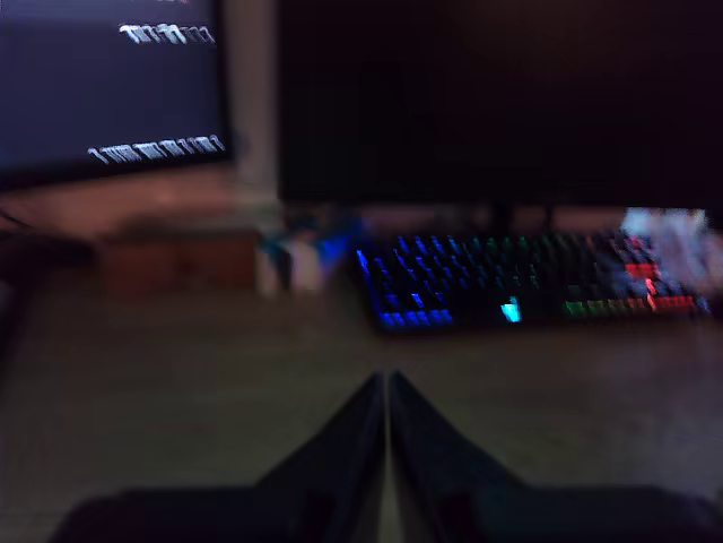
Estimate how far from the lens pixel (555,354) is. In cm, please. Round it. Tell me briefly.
In this image, the depth of pixel (555,354) is roughly 48 cm.

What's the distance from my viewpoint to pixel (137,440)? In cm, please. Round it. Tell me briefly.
The camera is separated from pixel (137,440) by 35 cm.

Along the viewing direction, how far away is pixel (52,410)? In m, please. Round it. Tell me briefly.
The distance between the lens and pixel (52,410) is 0.37 m.

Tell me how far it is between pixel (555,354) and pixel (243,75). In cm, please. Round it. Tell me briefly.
The estimated distance from pixel (243,75) to pixel (555,354) is 39 cm.

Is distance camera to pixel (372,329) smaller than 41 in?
Yes.

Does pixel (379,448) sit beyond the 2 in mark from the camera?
Yes.

